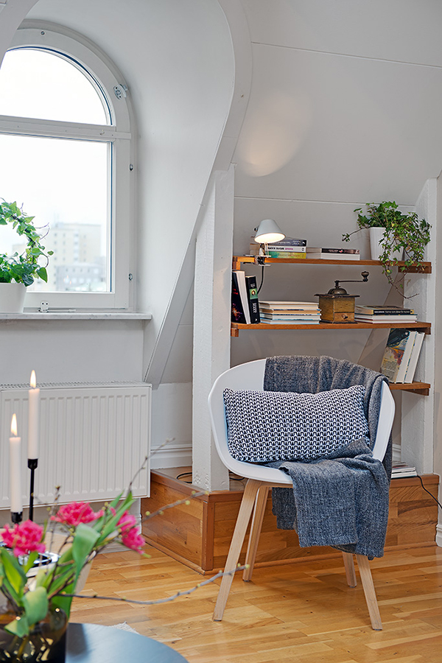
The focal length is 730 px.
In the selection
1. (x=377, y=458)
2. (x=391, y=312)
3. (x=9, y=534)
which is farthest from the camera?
(x=391, y=312)

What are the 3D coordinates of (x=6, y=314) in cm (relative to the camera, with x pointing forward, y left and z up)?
(300, 88, 7)

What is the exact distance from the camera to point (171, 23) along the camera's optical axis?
2.77 meters

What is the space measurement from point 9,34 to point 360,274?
5.96 feet

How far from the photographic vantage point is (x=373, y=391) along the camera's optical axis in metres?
2.65

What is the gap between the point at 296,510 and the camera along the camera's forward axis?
2.50m

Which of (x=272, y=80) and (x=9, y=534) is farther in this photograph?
(x=272, y=80)

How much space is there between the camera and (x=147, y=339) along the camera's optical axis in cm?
330

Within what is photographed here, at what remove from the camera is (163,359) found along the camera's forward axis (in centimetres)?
330

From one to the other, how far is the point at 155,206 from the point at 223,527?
4.63 feet

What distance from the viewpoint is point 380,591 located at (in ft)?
9.00

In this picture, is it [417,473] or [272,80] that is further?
[417,473]

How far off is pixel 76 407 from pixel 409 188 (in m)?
1.74

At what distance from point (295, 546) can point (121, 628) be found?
38.4 inches

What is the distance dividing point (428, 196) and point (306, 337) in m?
0.84

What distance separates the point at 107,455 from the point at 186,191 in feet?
3.77

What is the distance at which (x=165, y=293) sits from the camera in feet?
10.4

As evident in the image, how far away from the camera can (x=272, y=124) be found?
2795 mm

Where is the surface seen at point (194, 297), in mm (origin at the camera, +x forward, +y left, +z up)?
(3031, 108, 138)

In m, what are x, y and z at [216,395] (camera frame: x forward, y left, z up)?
(2.67, 0.02, -0.23)

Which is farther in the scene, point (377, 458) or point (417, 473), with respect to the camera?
point (417, 473)

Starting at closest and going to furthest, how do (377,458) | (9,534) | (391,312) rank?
(9,534) → (377,458) → (391,312)

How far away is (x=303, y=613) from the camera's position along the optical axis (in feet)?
8.27
